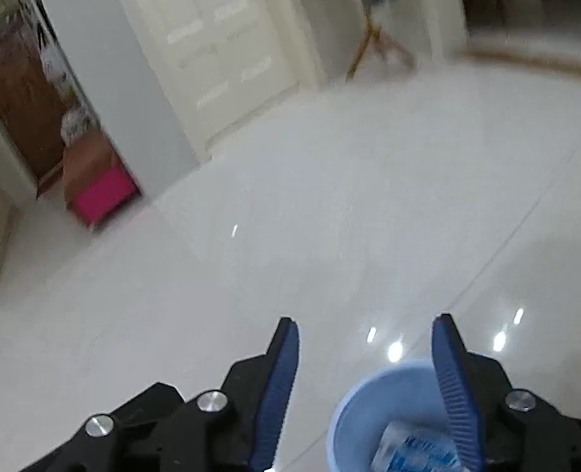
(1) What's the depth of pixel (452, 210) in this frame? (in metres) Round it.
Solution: Estimated at 1.10 m.
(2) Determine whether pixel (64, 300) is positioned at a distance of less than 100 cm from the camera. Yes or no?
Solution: No
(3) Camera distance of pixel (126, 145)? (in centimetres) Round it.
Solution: 181 cm, roughly.
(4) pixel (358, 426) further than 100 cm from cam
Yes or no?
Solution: No
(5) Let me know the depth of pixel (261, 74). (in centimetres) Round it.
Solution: Pixel (261, 74) sits about 229 cm away.
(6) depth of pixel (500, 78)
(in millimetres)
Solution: The depth is 1611 mm.
